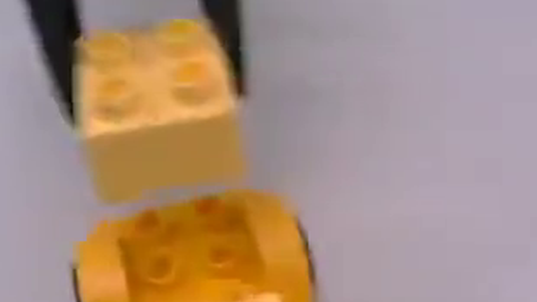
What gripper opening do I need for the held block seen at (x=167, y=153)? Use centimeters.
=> Approx. 3.2 cm.
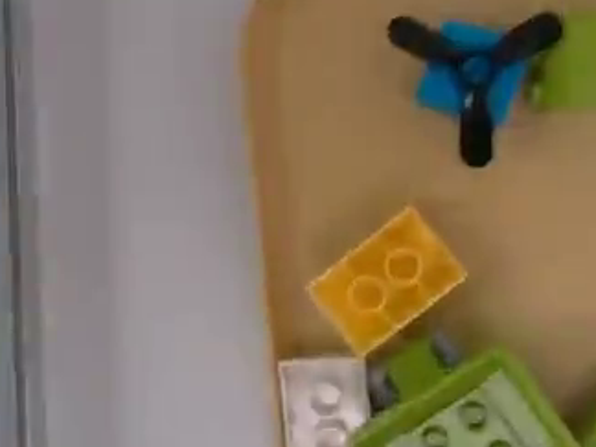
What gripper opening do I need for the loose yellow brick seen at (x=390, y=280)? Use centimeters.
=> Approx. 3.4 cm.
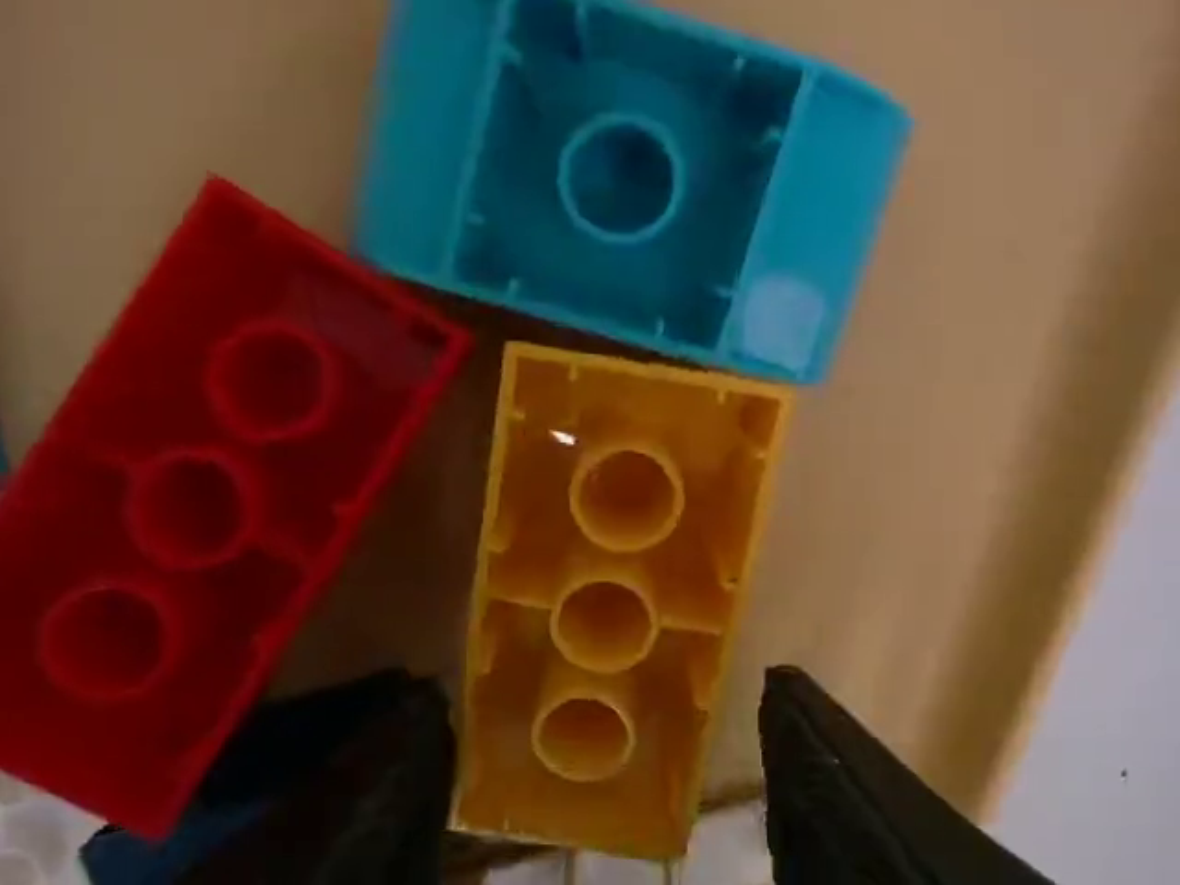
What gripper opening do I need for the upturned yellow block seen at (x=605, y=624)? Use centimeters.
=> Approx. 3.2 cm.
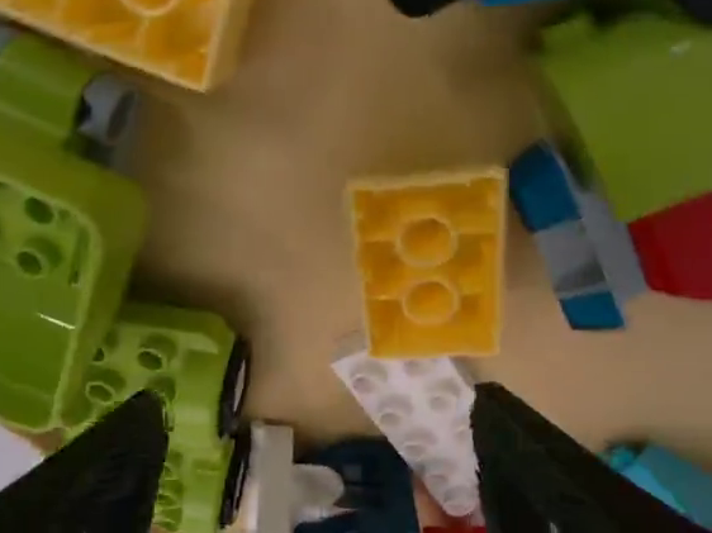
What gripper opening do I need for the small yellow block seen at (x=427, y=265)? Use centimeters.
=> Approx. 3.3 cm.
